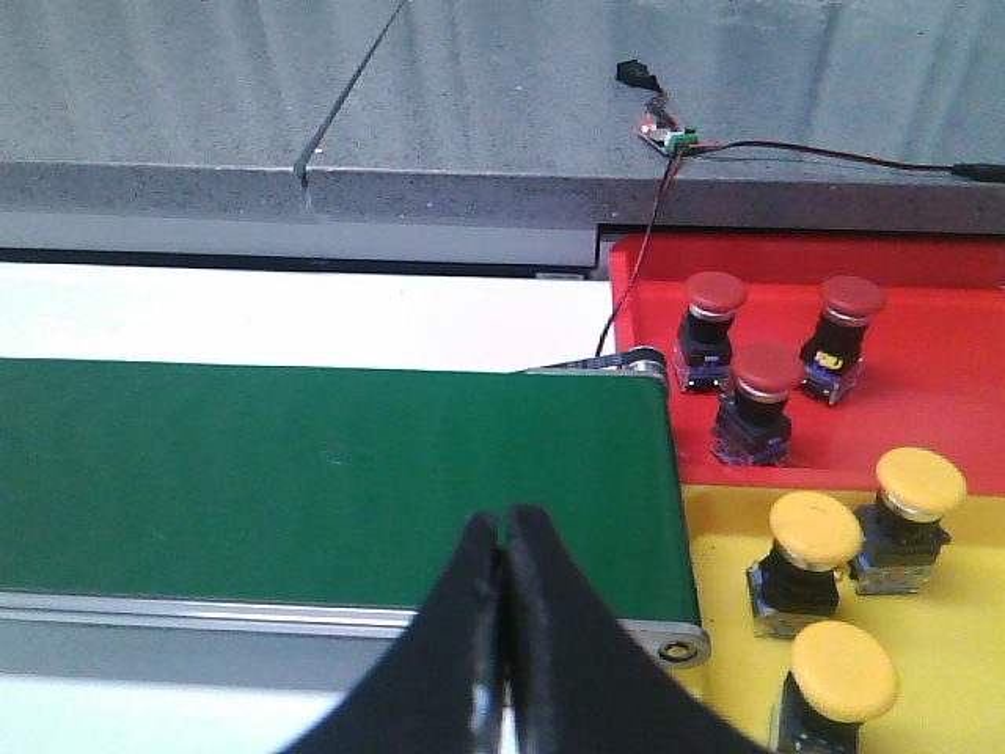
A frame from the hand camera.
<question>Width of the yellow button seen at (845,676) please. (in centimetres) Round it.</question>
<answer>4 cm</answer>
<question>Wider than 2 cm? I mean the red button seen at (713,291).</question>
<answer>yes</answer>
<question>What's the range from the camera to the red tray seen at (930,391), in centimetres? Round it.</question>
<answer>51 cm</answer>
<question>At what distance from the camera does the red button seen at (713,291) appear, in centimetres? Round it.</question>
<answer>47 cm</answer>
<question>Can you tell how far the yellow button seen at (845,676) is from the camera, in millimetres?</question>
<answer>285 mm</answer>
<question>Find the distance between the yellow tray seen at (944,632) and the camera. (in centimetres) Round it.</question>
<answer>38 cm</answer>
